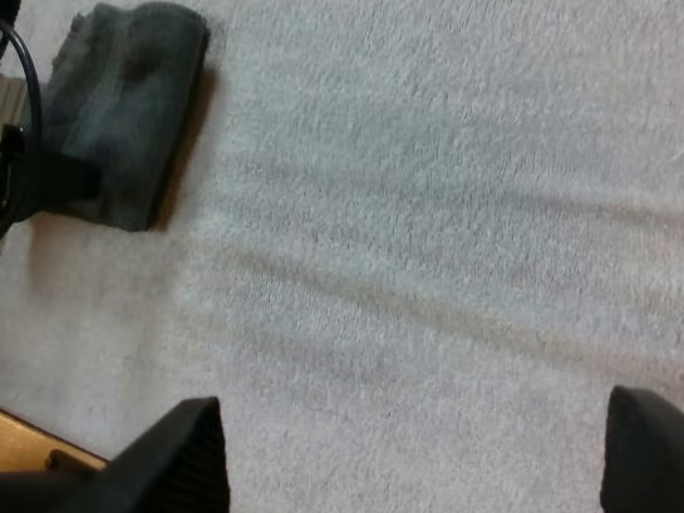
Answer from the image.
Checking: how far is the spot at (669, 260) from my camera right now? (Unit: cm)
Looks like 34.0 centimeters.
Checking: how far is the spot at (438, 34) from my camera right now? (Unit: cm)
Looks like 43.2 centimeters.
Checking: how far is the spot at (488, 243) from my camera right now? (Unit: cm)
Looks like 39.2 centimeters.
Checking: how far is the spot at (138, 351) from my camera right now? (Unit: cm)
Looks like 53.0 centimeters.
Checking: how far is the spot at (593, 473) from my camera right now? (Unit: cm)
Looks like 34.4 centimeters.
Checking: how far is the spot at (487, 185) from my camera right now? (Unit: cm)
Looks like 39.8 centimeters.
